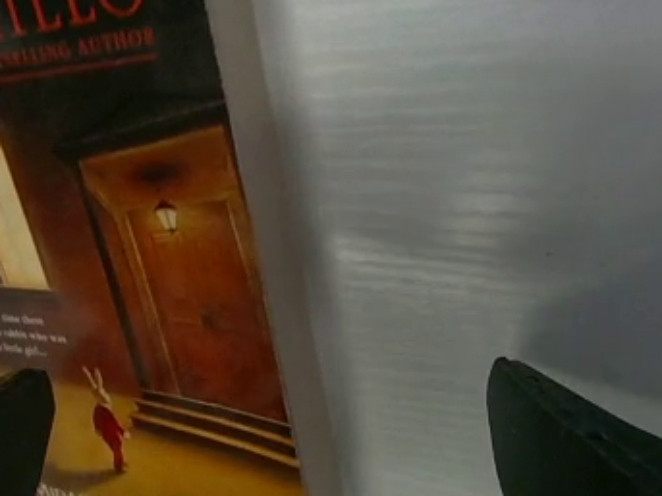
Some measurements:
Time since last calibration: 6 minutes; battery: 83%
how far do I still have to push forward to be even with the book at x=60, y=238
0.046 meters
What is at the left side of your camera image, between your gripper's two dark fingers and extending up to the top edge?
A book
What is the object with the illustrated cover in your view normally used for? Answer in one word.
Reading
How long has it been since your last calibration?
6 minutes
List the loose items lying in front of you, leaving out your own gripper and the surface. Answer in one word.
Book
